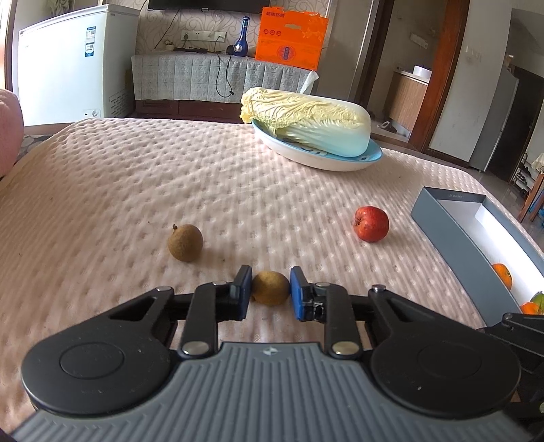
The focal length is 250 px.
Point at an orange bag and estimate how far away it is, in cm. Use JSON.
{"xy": [291, 37], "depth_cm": 129.3}
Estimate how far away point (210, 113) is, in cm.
155.8
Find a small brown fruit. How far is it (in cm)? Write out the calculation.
Location: (186, 241)
Edges: (179, 260), (191, 224)
Apparent span = sqrt((191 - 179)^2 + (260 - 224)^2) = 38 px
Physical span: about 2.7 cm
Distance from the camera = focal length * physical span / apparent span = 250 * 2.7 / 38 = 17.8 cm
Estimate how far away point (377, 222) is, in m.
0.215
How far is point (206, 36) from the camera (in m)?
1.561
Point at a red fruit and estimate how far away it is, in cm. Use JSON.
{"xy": [371, 226], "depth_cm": 21.5}
